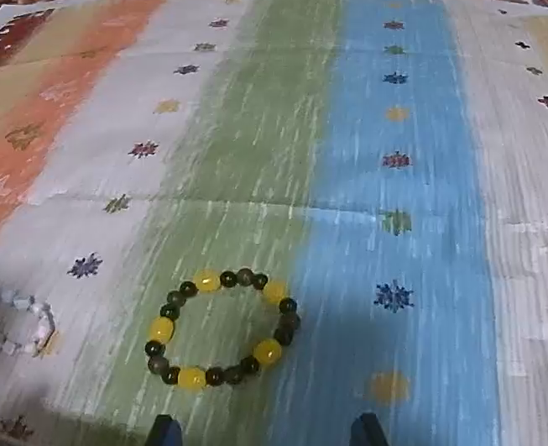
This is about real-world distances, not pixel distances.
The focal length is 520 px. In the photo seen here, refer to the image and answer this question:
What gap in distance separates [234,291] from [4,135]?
1.004 ft

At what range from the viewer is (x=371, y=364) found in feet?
0.831

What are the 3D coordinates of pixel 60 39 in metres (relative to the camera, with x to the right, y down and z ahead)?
(-0.262, -0.238, 0.581)

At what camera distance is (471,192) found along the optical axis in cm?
33.5

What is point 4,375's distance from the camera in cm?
25.9

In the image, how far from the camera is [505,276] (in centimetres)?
28.5

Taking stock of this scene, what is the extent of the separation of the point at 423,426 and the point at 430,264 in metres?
0.103

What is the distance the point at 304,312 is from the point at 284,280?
0.082 ft

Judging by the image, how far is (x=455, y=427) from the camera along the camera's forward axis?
8.75 inches

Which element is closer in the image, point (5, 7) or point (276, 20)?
point (276, 20)

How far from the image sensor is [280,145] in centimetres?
38.7

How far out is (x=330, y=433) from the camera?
22.8 centimetres

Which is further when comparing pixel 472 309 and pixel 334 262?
pixel 334 262

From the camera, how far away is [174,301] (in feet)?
0.941

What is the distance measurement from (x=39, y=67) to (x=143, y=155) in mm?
258

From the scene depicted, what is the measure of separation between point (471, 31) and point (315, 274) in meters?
0.383

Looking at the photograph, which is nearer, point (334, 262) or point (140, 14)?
point (334, 262)

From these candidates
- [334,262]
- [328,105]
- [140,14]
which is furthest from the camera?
[140,14]

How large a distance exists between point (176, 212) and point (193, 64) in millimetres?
207

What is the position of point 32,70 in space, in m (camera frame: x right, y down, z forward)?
(-0.276, -0.186, 0.535)

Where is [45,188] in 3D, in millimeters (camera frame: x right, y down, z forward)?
(-178, -32, 378)

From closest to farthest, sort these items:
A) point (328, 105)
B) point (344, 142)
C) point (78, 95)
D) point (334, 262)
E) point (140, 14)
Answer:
1. point (334, 262)
2. point (344, 142)
3. point (328, 105)
4. point (78, 95)
5. point (140, 14)

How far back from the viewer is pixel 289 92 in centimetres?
43.7
